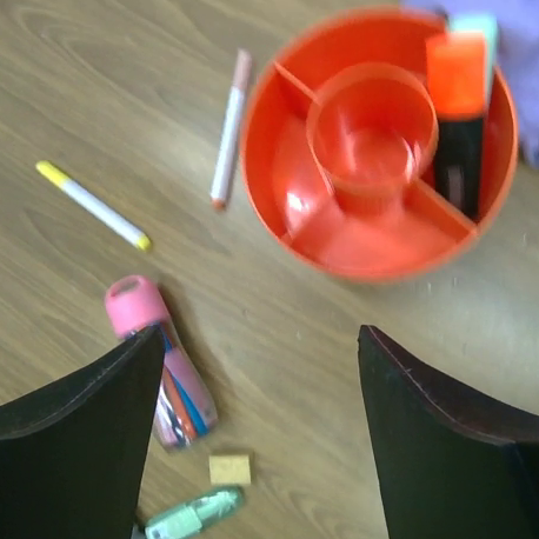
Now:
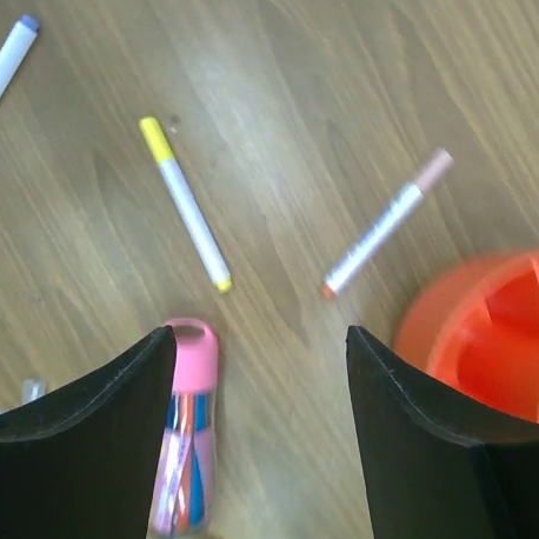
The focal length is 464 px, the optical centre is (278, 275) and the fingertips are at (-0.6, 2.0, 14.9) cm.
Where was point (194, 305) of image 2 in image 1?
[134, 271]
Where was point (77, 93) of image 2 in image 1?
out of view
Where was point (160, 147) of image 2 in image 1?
[57, 176]
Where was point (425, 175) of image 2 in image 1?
[237, 76]
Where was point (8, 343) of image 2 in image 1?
[32, 371]
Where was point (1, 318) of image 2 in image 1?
[20, 356]
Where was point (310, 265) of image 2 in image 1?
[196, 194]
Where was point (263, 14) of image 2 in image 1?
[78, 51]
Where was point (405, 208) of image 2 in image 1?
[235, 108]
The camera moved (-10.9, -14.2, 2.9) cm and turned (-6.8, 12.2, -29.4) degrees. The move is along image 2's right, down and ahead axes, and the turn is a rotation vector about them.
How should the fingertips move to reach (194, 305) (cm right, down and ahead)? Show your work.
Same point in image 1: (134, 271)
Lens distortion: small
Corrected for the turn = (134, 271) rotated by (6.8, -12.2, 29.4) degrees = (55, 110)
Shift in y = 110 - 305 = -195 px
Pixels from centre = 110 - 275 = -165 px
Depth = (focal length * move down - pixels from centre * move ahead) / shift = (464 * (-14.2) - (-165) * 2.9) / (-195) = (-6588.8 - (-478.5)) / (-195) = -6110.3 / (-195) = 31.3 cm
Right of the camera = (x - centre x) * depth / focal length = (194 - 278) * 31.3 / 464 = -5.7 cm
Down from the camera = (y - centre y) * depth / focal length = (305 - 275) * 31.3 / 464 = 2.0 cm
From the fingertips = (right, down, depth) - fingertips = (-5.7, 2.0, 31.3) - (-0.6, 2.0, 14.9) = (-5.1, 0.0, 16.4) cm
Between the fingers? no
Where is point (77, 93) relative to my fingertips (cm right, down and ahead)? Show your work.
Same point in image 1: out of view, so can't triangulate
Estimated depth: about 30.7 cm
Right of the camera: about -13.5 cm
Down from the camera: about -12.2 cm
From the fingertips = (right, down, depth) - fingertips = (-13.5, -12.2, 30.7) - (-0.6, 2.0, 14.9) = (-12.9, -14.2, 15.8) cm
Between the fingers? no
